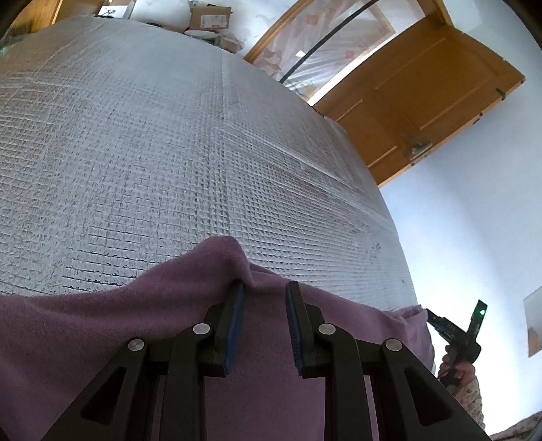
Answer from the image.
The distance from the camera to the surface at <160, 335> is 0.09 m.
From the look of it, the surface at <317, 112> is 0.53 m from the camera.
The estimated depth of the surface at <393, 78> from the camera is 1.12 m.
From where the picture was taken, the surface at <193, 332> is about 0.08 m away.
From the lens, the surface at <306, 166> is about 0.28 m away.
The distance between the camera and the surface at <132, 211> comes out to 0.11 m.
Along the camera's viewing axis, the surface at <327, 105> is 1.61 m out.
